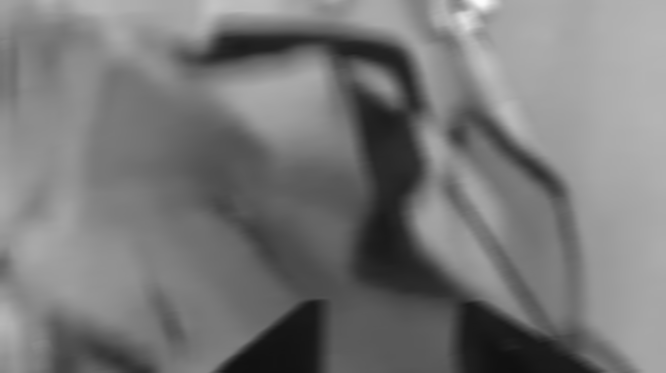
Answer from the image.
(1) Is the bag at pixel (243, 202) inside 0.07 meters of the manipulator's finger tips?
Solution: no
